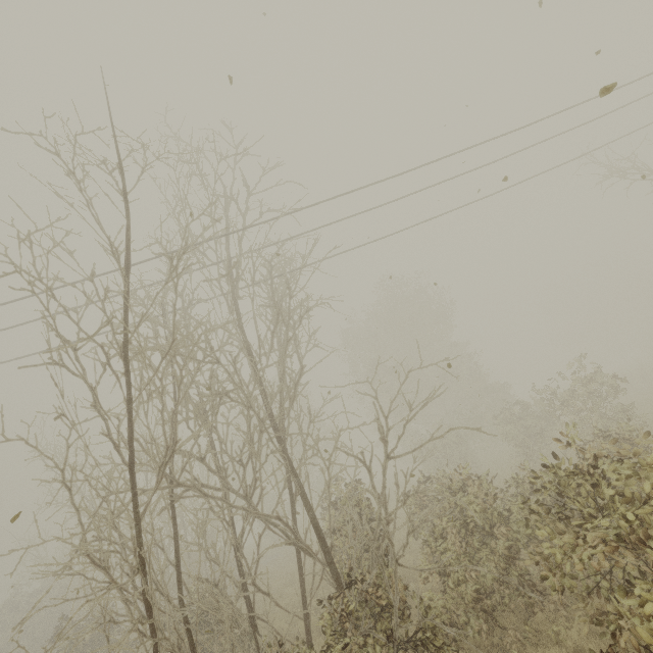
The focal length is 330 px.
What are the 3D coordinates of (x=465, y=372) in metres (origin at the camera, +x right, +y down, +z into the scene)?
(11.41, 3.80, 26.75)

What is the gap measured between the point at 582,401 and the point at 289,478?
13643mm

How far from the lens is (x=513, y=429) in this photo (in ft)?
59.8

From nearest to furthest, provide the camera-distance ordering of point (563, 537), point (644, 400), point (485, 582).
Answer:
point (563, 537) < point (485, 582) < point (644, 400)

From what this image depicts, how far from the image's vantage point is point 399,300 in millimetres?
31969

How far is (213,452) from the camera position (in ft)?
23.0

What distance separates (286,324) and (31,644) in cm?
2885

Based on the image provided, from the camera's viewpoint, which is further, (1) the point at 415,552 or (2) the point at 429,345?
(2) the point at 429,345

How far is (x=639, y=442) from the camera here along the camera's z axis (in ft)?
14.6

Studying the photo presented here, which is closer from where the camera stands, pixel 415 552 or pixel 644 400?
pixel 415 552

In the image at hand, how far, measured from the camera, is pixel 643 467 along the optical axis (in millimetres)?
4219

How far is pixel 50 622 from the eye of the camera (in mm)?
19859

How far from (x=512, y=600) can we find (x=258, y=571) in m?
21.2

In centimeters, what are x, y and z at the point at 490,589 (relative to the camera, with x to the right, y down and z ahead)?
(332, 532, 661)

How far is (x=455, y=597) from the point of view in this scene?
6.91 meters

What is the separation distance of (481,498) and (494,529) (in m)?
0.61

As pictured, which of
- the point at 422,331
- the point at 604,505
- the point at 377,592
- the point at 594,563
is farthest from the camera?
the point at 422,331

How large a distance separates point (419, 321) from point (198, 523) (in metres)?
25.8

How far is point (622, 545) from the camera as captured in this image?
182 inches

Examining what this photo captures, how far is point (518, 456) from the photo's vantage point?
1903cm

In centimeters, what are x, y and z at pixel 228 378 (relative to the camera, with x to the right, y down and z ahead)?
(-217, 114, 720)

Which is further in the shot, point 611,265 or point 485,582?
point 611,265
